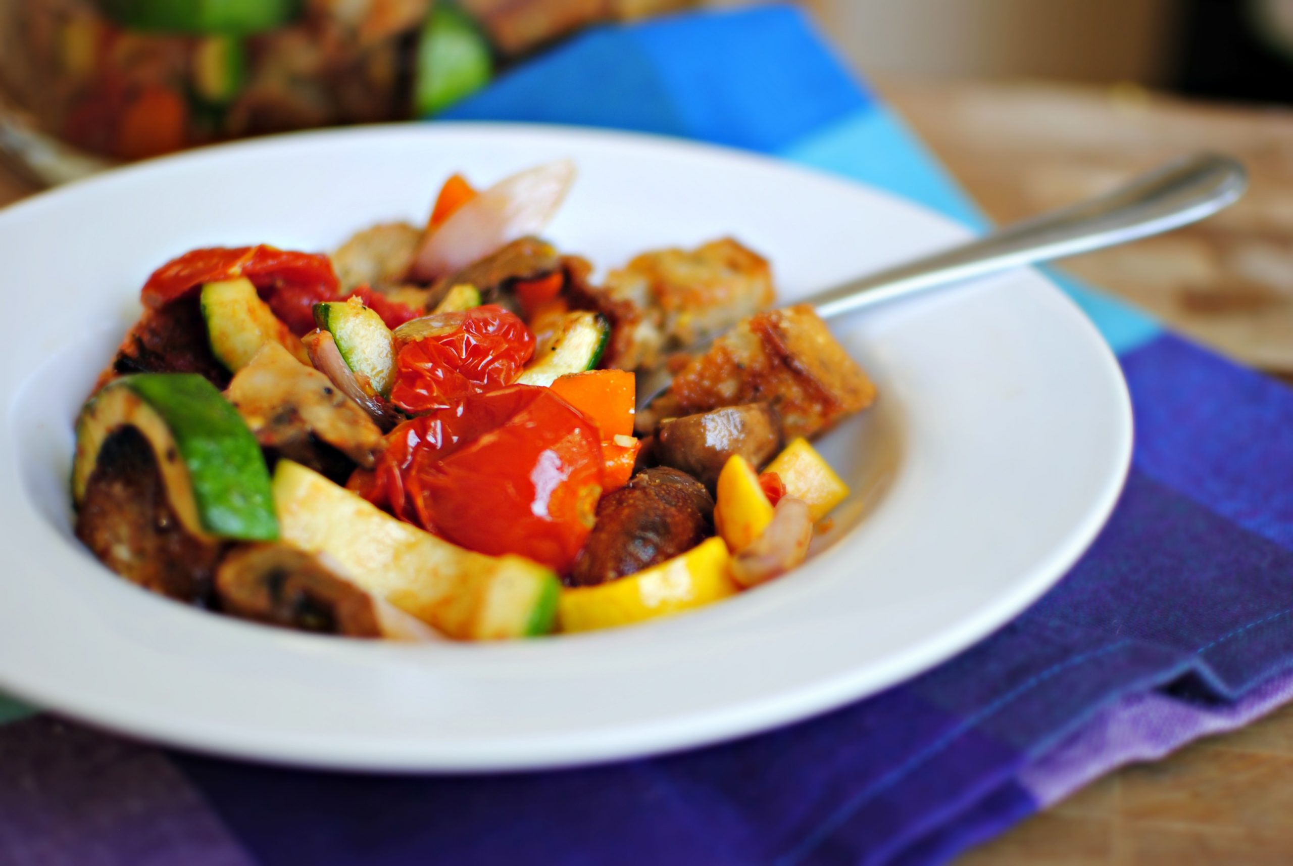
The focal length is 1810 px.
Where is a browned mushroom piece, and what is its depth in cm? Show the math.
Position in the image: (304, 596)
Edge pixels: (218, 570), (433, 635)
Size in the image = sqrt((433 - 218)^2 + (635 - 570)^2) = 225 px
Actual size: about 3.7 cm
Depth = focal length * actual size / size in the image = 1810 * 3.7 / 225 = 29.8 cm
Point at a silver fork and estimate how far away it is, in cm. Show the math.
Position in the image: (1036, 242)
Edge pixels: (638, 381), (1243, 170)
Size in the image = sqrt((1243 - 638)^2 + (381 - 170)^2) = 641 px
Actual size: about 14.8 cm
Depth = focal length * actual size / size in the image = 1810 * 14.8 / 641 = 41.8 cm
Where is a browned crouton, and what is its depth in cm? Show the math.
Position in the image: (774, 373)
Edge pixels: (675, 378), (864, 373)
Size in the image = sqrt((864 - 675)^2 + (378 - 373)^2) = 189 px
Actual size: about 4.0 cm
Depth = focal length * actual size / size in the image = 1810 * 4.0 / 189 = 38.3 cm
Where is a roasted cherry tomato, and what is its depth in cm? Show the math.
Position in the image: (497, 473)
Edge pixels: (357, 473), (600, 481)
Size in the image = sqrt((600 - 357)^2 + (481 - 473)^2) = 243 px
Actual size: about 4.5 cm
Depth = focal length * actual size / size in the image = 1810 * 4.5 / 243 = 33.5 cm
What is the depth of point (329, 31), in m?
0.461
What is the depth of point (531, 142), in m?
0.474
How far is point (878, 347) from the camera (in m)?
0.400
